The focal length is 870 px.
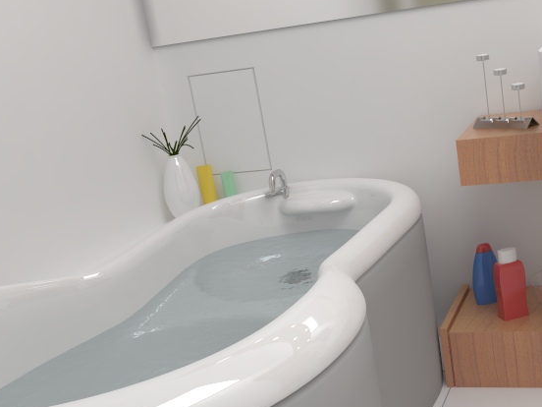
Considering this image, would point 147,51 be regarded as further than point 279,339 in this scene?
Yes

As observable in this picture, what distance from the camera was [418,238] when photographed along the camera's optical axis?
7.55 ft

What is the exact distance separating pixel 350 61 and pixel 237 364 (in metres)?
1.61

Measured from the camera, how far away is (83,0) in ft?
8.48

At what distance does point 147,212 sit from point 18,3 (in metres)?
0.77

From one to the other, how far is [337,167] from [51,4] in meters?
0.97

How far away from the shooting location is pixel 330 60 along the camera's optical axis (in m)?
2.69

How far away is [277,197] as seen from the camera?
273 cm

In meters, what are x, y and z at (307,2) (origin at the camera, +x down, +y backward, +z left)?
(-0.60, -2.66, -0.11)

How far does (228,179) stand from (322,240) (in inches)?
18.8

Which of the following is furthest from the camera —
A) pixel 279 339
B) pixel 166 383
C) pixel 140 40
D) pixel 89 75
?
pixel 140 40

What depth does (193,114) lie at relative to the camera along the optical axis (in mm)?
2922

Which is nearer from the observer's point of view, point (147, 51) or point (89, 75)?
point (89, 75)

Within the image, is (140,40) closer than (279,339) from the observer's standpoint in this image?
No

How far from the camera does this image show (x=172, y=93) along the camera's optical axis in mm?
2931

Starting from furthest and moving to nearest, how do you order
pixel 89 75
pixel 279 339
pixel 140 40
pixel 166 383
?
pixel 140 40, pixel 89 75, pixel 279 339, pixel 166 383

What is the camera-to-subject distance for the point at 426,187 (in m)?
2.68

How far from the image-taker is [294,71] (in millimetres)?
2745

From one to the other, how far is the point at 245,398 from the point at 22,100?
4.50 feet

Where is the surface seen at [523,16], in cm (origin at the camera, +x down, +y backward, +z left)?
(-53, -244, -71)

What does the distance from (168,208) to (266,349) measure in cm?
170

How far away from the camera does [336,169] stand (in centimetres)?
278

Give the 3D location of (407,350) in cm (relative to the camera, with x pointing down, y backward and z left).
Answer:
(37, -218, -35)
